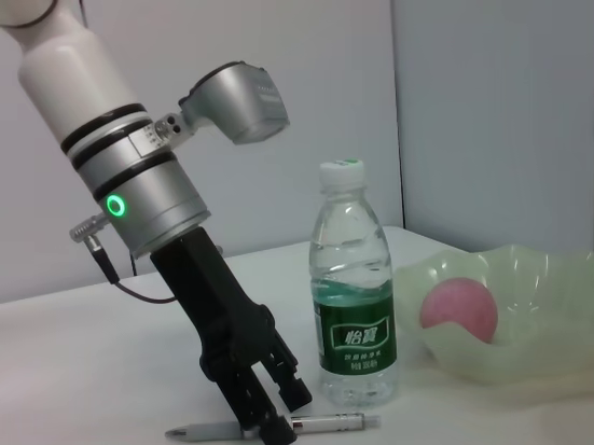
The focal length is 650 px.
(1) Tell me the width of the bottle in the real world. Reply in plain English.
Solution: Close to 2.3 inches.
(2) What is the real-world size of the bottle at its longest? Reply in plain English.
Solution: close to 7.1 inches
(3) How far is the bottle at (353, 296) to the pen at (335, 423)? Reply in plain English.
Solution: 3.5 inches or so.
